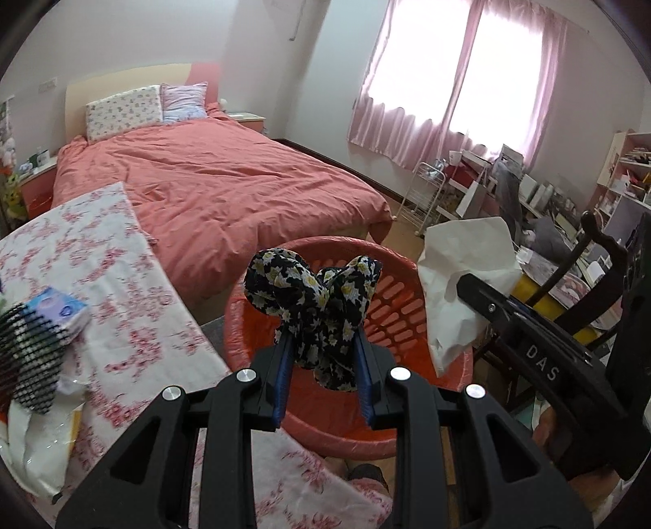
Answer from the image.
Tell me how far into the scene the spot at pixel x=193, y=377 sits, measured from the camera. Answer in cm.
15.7 cm.
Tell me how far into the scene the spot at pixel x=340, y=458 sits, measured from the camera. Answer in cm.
15.0 cm.
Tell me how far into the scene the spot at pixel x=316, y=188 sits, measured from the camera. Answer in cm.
103.4 cm.
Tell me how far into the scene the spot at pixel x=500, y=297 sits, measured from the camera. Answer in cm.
12.4 cm.
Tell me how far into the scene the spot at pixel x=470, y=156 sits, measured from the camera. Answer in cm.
147.8 cm.
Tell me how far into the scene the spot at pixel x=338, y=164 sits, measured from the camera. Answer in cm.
268.2 cm.
